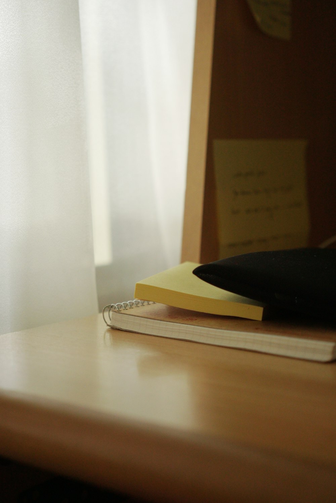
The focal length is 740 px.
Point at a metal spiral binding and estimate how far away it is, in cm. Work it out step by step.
Location: (123, 307)
Opposite edges: (102, 314), (155, 302)
Size in the image = √((155 − 102)² + (314 − 302)²) = 54 px
Actual size ≈ 2.8 cm
Distance = focal length × actual size ÷ size in the image = 740 × 2.8 ÷ 54 = 38.4 cm
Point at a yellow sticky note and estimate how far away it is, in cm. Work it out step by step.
Location: (261, 195)
Opposite edges: (260, 140), (262, 249)
Size in the image = √((262 − 260)² + (249 − 140)²) = 109 px
Actual size ≈ 8.1 cm
Distance = focal length × actual size ÷ size in the image = 740 × 8.1 ÷ 109 = 55.0 cm
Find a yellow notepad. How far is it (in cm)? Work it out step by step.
Location: (195, 294)
Opposite edges: (138, 281), (265, 311)
Size in the image = √((265 − 138)² + (311 − 281)²) = 130 px
Actual size ≈ 6.6 cm
Distance = focal length × actual size ÷ size in the image = 740 × 6.6 ÷ 130 = 37.6 cm
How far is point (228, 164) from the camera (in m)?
0.512
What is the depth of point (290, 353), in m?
0.333
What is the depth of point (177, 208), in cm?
55.0
